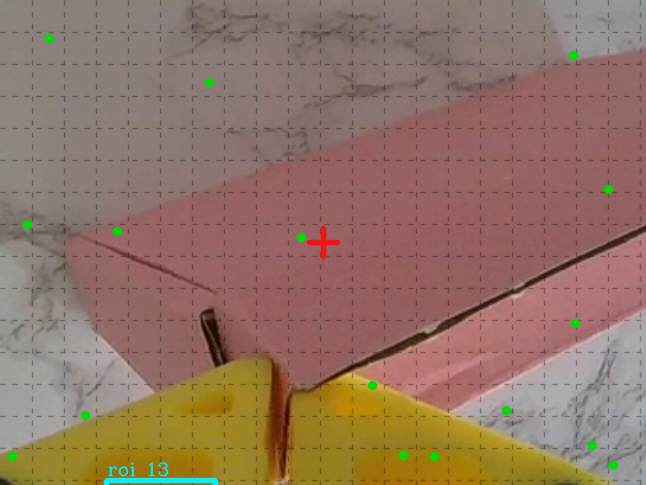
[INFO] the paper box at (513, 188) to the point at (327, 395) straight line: 0.060 m
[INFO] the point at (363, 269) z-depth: 0.112 m
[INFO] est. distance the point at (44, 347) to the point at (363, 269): 0.135 m
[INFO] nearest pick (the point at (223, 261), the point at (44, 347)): the point at (223, 261)
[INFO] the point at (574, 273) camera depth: 0.114 m
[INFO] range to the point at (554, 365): 0.295 m
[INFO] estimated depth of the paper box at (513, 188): 0.129 m
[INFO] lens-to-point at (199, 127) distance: 0.232 m
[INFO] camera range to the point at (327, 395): 0.084 m
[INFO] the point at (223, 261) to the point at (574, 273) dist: 0.056 m
